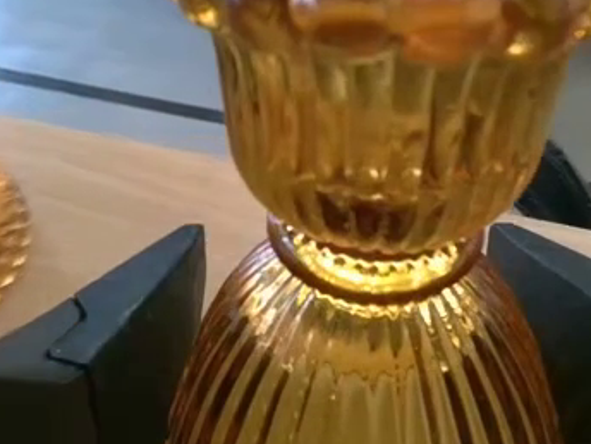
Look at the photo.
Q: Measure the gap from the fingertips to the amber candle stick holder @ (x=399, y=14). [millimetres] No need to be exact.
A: About 65 millimeters
